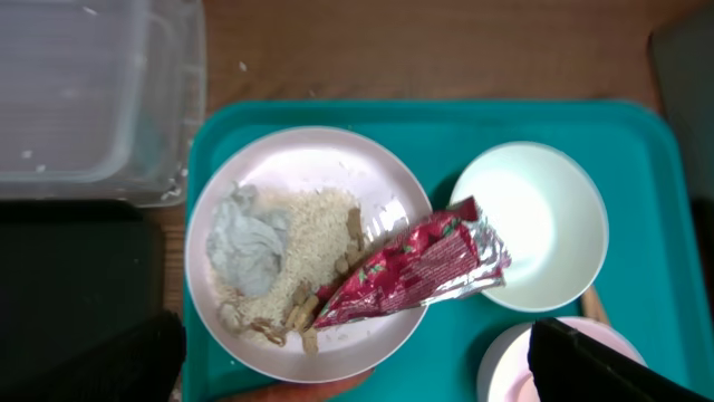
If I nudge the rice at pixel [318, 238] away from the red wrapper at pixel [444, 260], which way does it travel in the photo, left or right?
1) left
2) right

1) left

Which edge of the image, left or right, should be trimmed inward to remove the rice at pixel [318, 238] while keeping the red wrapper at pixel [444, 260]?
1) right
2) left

2) left

